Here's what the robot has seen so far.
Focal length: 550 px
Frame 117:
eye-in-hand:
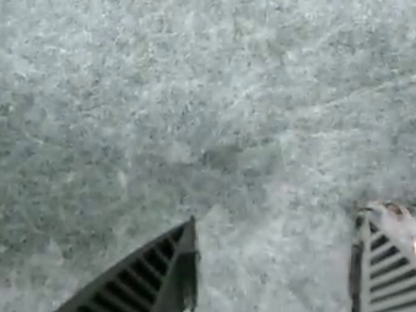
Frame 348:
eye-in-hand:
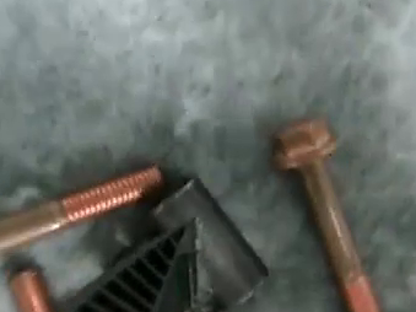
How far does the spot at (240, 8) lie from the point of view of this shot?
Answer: The spot at (240, 8) sits about 161 millimetres away.
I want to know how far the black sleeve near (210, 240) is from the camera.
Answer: It's 149 millimetres away.
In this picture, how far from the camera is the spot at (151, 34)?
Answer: Approximately 157 millimetres.
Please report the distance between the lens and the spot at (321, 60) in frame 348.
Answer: The camera is 165 millimetres from the spot at (321, 60) in frame 348.
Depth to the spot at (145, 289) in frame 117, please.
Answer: About 112 millimetres.
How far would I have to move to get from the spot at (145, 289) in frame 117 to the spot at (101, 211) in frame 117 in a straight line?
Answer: roughly 64 millimetres
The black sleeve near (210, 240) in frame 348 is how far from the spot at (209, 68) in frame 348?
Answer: Approximately 49 millimetres.
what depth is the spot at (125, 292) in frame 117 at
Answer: It's 109 millimetres away.
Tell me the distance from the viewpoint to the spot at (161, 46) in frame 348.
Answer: Maybe 157 millimetres.
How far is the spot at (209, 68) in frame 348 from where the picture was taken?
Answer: The spot at (209, 68) in frame 348 sits about 159 millimetres away.
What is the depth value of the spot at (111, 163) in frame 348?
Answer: About 155 millimetres from the camera.
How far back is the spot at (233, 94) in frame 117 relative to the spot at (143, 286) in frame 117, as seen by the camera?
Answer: 69 millimetres farther.
